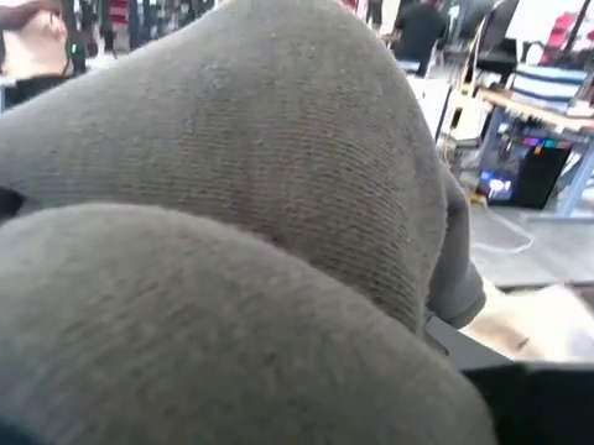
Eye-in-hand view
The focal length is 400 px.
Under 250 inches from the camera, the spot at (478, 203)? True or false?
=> true
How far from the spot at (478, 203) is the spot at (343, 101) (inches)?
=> around 122.5 inches
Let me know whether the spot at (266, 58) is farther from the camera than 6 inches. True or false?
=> false
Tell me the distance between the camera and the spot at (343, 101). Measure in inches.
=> around 3.3 inches
